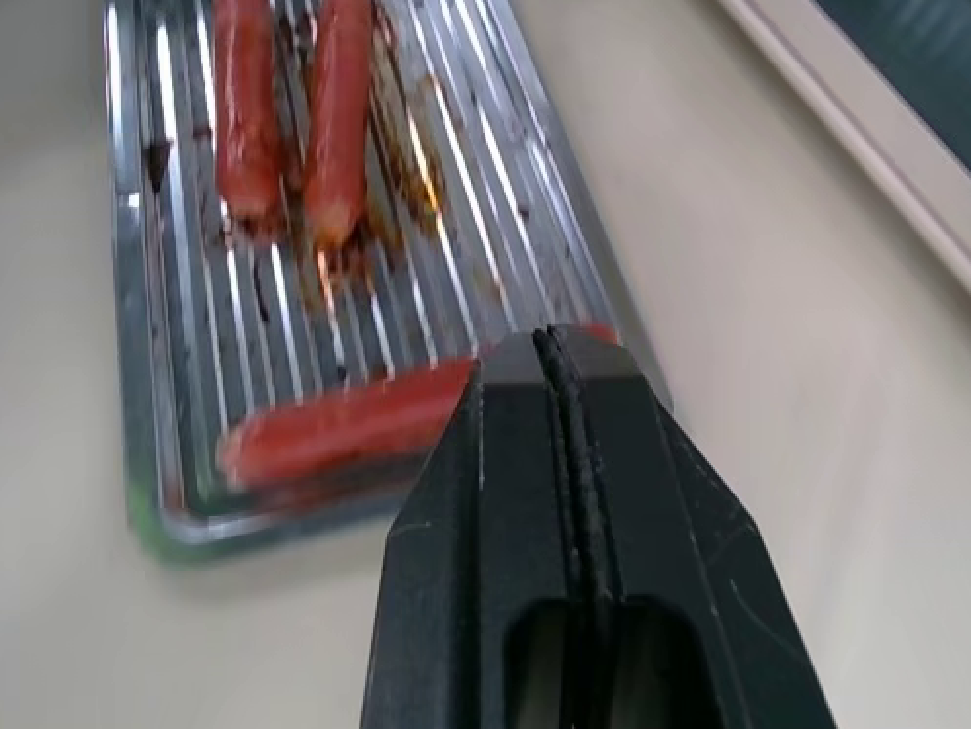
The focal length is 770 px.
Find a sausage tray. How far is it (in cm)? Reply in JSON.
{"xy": [235, 327], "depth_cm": 21.7}
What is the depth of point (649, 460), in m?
0.068
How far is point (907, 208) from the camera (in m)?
0.251
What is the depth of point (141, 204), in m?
0.228
